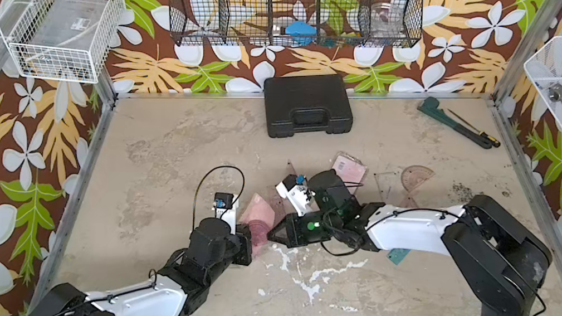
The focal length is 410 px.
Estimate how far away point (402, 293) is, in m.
0.868
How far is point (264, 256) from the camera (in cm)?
90.8
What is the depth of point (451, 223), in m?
0.539
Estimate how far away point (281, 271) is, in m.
0.897
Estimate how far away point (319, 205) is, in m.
0.767
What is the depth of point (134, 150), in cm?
110.8
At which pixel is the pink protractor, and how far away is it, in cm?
(412, 176), 105.3 cm
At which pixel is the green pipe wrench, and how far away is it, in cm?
(429, 105), 119.5 cm
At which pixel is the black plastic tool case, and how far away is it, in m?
(293, 103), 1.171 m
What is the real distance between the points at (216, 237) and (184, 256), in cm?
6.9
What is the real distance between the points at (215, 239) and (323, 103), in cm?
59.7
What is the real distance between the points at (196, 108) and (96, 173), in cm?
32.6
